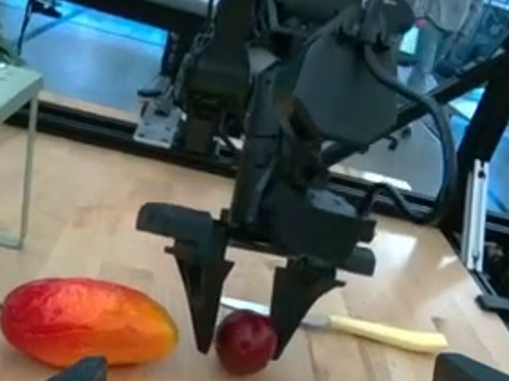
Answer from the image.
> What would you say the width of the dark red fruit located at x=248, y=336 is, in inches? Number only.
1.8
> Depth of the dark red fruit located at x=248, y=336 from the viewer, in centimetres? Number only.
41.9
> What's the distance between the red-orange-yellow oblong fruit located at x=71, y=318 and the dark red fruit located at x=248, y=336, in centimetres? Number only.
12.5
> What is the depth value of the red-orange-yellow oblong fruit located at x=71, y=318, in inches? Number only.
14.8
